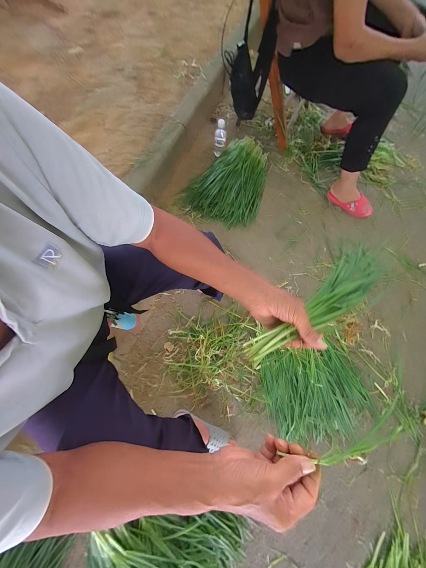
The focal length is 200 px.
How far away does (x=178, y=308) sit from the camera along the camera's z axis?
858 millimetres

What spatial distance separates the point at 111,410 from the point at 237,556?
73.0cm

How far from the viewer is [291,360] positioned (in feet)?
2.531

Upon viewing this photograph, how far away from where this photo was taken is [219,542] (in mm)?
629

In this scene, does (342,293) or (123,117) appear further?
(123,117)

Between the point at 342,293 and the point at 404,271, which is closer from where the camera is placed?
the point at 342,293

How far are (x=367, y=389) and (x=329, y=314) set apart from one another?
0.735m

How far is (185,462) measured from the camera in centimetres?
27.2

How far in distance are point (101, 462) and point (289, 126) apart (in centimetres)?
154.7

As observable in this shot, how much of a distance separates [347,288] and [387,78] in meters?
0.880

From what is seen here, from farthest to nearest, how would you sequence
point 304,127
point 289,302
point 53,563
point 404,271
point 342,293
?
point 304,127 → point 404,271 → point 53,563 → point 342,293 → point 289,302

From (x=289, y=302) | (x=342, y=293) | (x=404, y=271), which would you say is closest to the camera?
(x=289, y=302)

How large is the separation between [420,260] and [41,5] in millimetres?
2469

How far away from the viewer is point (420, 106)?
3.376ft

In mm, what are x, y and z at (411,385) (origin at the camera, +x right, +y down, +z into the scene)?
(817, 419, 808)

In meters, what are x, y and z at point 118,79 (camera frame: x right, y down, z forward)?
(-0.505, -1.094, 1.049)

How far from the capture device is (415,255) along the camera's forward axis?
99.2 cm

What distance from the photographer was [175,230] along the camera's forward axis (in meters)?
0.343

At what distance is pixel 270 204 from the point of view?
102.6 centimetres

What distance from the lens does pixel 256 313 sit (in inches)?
13.23

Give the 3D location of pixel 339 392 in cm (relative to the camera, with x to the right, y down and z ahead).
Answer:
(50.9, 43.5, 78.6)

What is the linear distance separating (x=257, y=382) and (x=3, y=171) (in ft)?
2.843

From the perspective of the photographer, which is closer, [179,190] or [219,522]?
[219,522]
